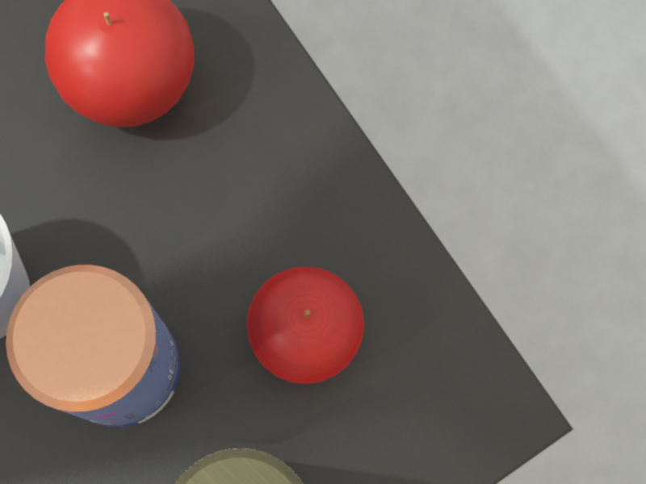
Query: Measure the width of the can at pixel <93, 347> from the image.
Result: 6.5 centimeters
Query: What's the range from the camera to the can at pixel <93, 347>?
Result: 43.2 centimeters
